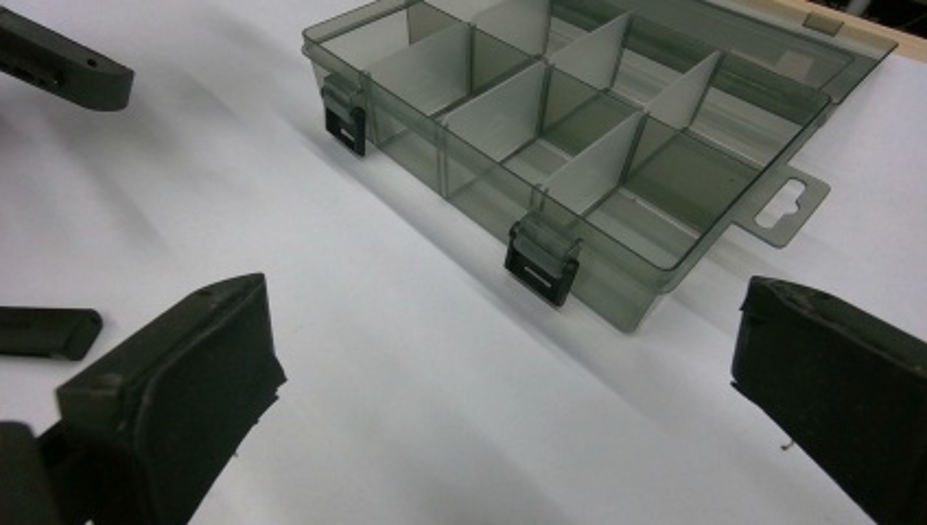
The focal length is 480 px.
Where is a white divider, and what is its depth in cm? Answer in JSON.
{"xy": [587, 60], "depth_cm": 22.9}
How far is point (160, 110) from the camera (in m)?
0.249
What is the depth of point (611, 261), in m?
0.148
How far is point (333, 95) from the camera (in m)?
0.212
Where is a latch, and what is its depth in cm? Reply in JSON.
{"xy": [543, 263], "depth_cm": 16.2}
